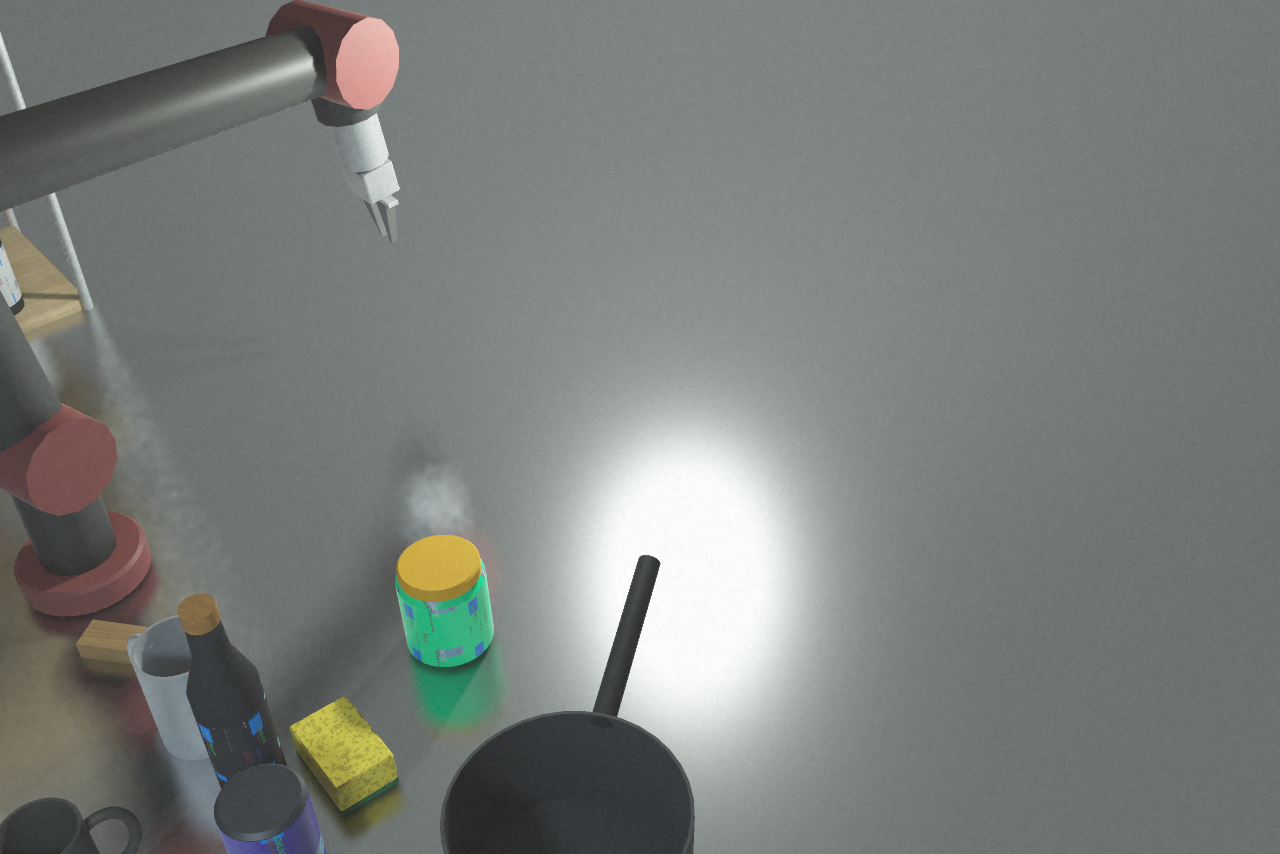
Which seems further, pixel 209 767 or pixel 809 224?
pixel 809 224

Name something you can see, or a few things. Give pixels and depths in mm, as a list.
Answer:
- sponge (344, 755): 1178 mm
- bottle (226, 695): 1094 mm

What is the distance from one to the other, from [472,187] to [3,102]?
3.145 feet

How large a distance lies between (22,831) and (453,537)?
1.469 ft

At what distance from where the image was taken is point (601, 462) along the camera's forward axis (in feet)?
5.079

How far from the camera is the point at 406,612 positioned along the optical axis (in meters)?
1.271

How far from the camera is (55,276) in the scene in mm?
1877

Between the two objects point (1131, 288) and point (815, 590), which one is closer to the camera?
point (815, 590)

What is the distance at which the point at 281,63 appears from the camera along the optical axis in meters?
1.392

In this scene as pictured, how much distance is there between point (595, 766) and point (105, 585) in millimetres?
573

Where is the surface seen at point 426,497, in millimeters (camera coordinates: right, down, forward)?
(-244, 81, 1508)

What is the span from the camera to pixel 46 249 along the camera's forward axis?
1.971 metres

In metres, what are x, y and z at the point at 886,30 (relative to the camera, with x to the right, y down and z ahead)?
(0.473, -0.761, 2.533)

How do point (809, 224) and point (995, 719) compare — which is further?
point (809, 224)

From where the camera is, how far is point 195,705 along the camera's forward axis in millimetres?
1099

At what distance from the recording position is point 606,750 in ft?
3.725

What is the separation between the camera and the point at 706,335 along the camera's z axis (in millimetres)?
1746

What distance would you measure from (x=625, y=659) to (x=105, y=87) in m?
0.730
